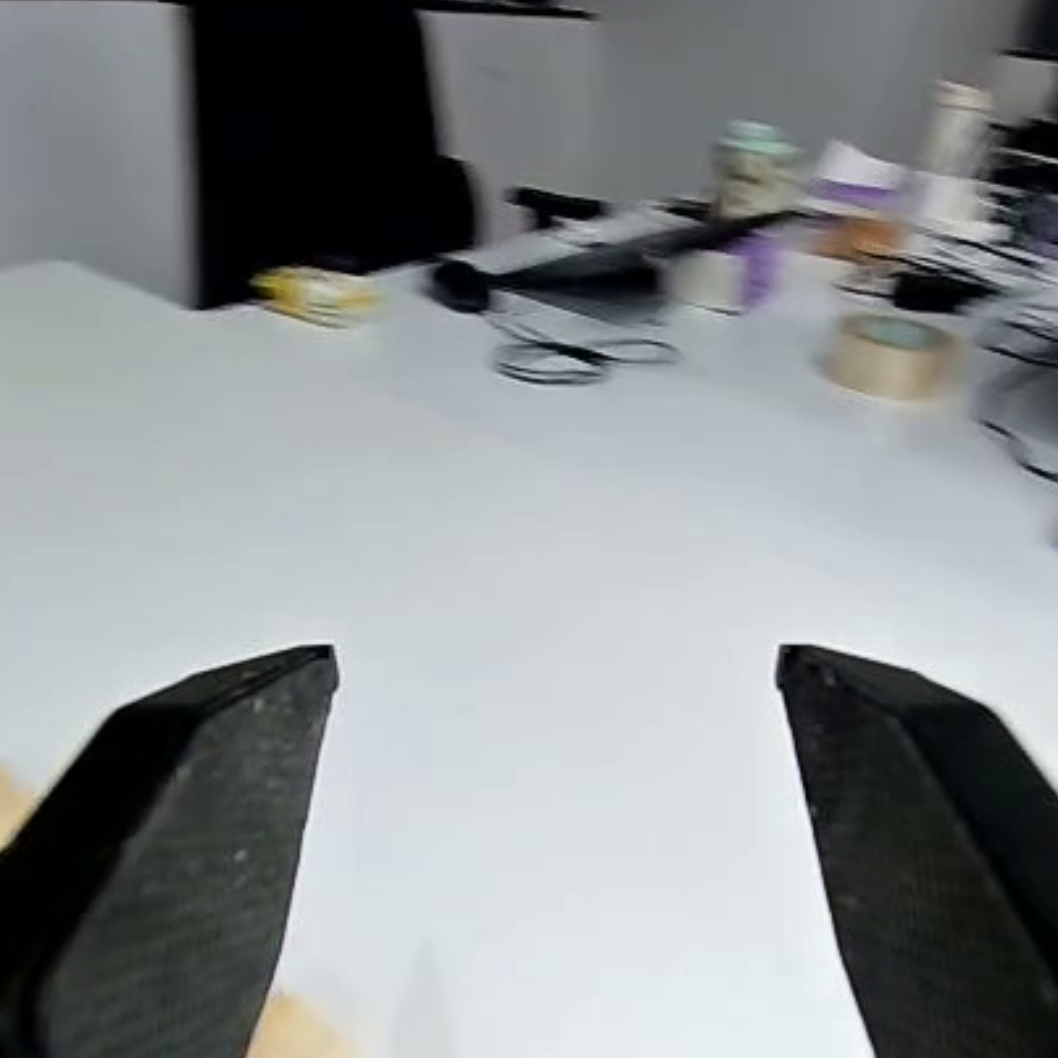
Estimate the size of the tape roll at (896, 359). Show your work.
True span ~ 10.4 cm
Endpoints: (837, 342), (948, 374)
Span in the image = sqrt((948 - 837)**2 + (374 - 342)**2) = 116 px
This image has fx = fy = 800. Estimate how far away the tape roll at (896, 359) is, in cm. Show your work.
Distance from the camera = focal length * true span / span in the image = 800 * 10.4 / 116 = 71.7 cm
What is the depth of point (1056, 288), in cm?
103.2
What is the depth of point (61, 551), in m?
0.461
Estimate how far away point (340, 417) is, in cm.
62.4
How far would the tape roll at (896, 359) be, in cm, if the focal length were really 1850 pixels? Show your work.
Distance from the camera = focal length * true span / span in the image = 1850 * 10.4 / 116 = 165.9 cm
